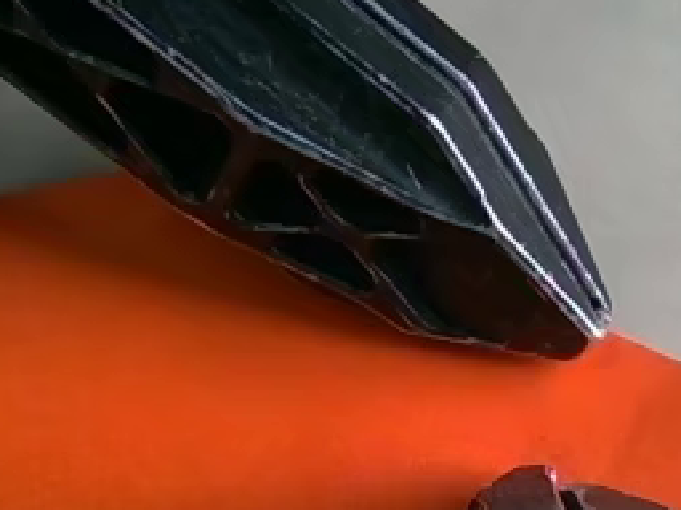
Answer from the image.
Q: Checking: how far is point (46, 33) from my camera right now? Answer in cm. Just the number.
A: 9.8
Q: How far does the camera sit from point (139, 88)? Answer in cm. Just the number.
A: 10.0
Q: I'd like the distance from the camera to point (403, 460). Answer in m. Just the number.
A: 0.103
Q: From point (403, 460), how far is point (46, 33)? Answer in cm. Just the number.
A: 5.1
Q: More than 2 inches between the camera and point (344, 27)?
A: Yep.
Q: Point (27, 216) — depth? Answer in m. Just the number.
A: 0.123
